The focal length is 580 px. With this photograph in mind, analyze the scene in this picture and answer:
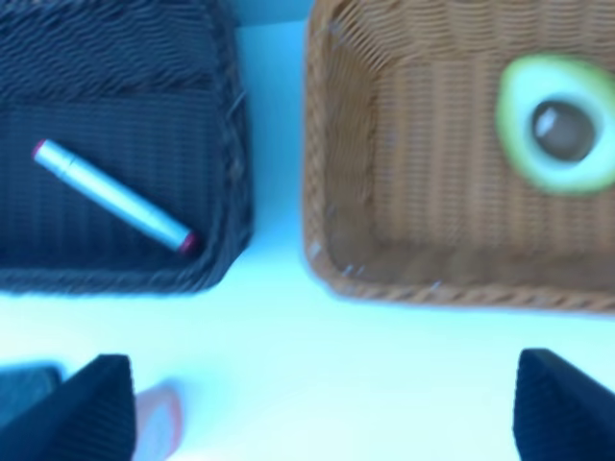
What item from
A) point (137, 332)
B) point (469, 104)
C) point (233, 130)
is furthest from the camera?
point (137, 332)

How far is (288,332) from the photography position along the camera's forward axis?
41.2 cm

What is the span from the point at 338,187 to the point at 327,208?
0.020 meters

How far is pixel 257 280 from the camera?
0.421m

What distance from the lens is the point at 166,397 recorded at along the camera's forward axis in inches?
16.31

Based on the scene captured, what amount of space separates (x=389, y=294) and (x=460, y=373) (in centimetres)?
10.3

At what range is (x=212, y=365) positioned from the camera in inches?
16.78

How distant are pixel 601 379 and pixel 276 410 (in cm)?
21.1

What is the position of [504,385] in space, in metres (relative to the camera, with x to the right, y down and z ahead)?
(0.126, 0.097, 0.372)

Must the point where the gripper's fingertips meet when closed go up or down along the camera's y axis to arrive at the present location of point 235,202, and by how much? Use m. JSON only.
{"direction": "up", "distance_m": 0.048}

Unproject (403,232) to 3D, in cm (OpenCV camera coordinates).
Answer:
(6.5, 0.0, 38.2)

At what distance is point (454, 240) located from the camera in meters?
0.373

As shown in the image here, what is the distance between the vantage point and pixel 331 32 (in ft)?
1.135

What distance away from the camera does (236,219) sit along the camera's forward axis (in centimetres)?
32.2

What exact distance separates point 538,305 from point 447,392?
10.9 cm

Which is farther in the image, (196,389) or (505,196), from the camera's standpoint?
(196,389)

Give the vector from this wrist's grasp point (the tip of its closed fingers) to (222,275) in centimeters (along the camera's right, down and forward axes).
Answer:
(-5.1, -0.7, 20.4)

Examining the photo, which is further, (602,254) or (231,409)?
(231,409)

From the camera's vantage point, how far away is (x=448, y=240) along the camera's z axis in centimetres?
37.4

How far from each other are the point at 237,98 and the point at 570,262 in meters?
0.214

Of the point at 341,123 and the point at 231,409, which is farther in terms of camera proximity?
the point at 231,409

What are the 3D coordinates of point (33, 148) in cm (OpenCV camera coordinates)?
(-21.5, -6.7, 46.2)

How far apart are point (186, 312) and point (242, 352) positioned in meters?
0.053

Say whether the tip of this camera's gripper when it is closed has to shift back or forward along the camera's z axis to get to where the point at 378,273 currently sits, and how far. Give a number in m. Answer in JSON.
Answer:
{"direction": "forward", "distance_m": 0.215}

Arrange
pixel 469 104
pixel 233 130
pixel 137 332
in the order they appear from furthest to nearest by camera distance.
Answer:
pixel 137 332, pixel 469 104, pixel 233 130

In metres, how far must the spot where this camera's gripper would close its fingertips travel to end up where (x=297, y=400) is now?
0.301

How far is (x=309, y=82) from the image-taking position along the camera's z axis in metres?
0.339
